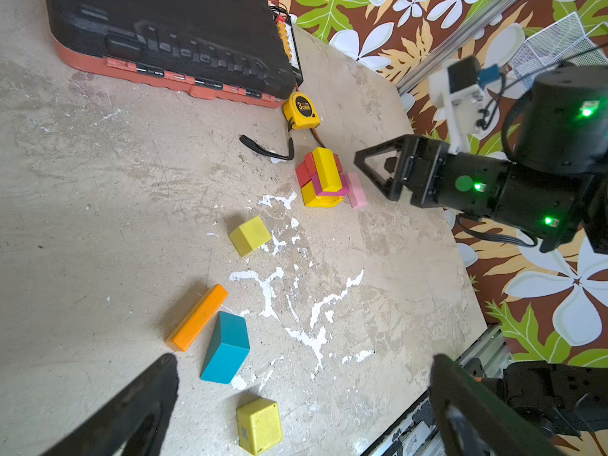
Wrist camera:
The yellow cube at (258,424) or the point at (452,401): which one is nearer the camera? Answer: point at (452,401)
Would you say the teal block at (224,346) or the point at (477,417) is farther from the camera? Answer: teal block at (224,346)
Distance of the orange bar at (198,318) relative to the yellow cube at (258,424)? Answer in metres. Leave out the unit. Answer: 0.103
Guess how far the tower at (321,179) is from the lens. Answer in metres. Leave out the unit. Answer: 0.353
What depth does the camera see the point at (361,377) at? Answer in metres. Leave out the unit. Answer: 0.350
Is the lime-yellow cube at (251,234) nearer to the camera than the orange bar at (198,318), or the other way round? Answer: orange bar
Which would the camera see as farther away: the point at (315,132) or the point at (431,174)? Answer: point at (315,132)
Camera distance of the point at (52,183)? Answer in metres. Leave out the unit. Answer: 0.213
